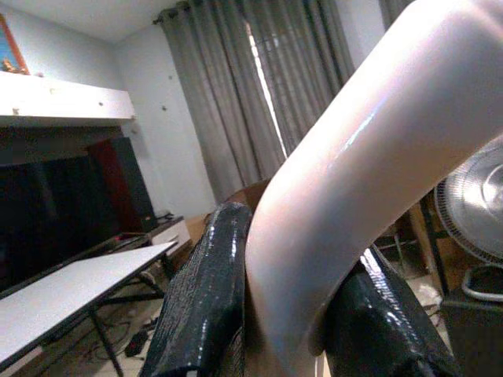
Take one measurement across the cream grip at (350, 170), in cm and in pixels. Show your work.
Actual span ≈ 2.4 cm
Edge pixels: (306, 136), (404, 211)
Span in pixels = √((404 − 306)² + (211 − 136)²) = 123 px
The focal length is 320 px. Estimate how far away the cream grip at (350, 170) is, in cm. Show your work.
Distance = focal length × actual span / span in pixels = 320 × 2.4 / 123 = 6.2 cm
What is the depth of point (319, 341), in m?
0.07
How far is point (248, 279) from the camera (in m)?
0.07
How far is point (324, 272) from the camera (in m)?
0.06
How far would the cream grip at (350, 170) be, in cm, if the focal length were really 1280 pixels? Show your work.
Distance = focal length × actual span / span in pixels = 1280 × 2.4 / 123 = 25.0 cm
